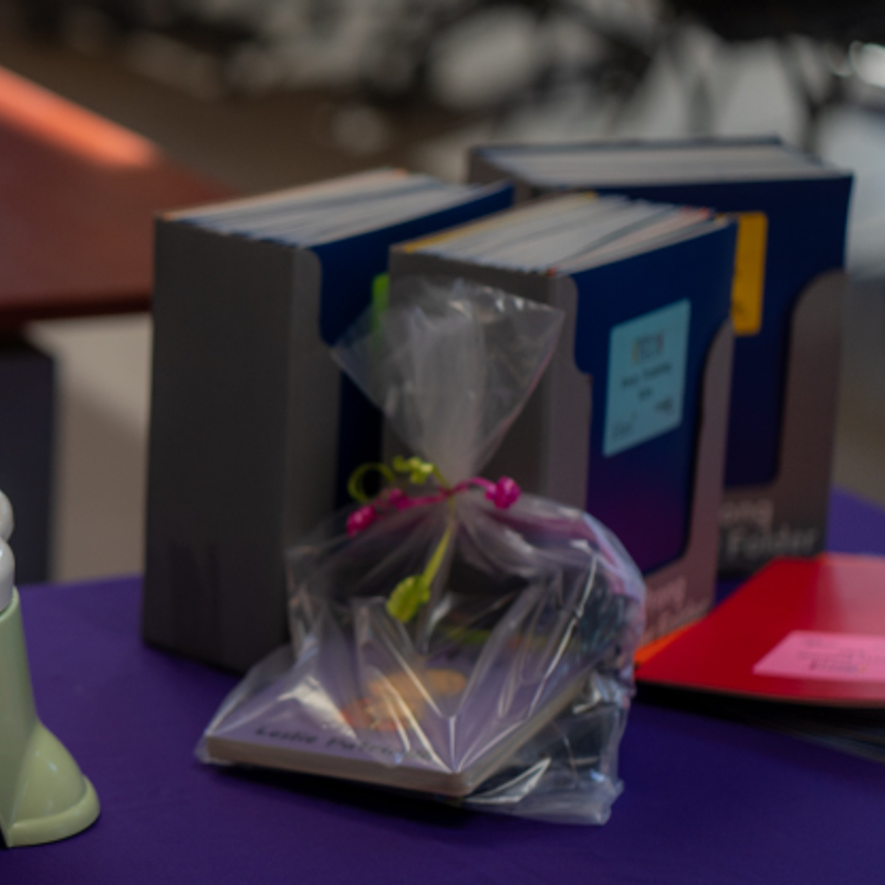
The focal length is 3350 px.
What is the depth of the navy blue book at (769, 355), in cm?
212.6
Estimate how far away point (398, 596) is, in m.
1.844
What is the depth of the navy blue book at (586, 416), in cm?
194.4
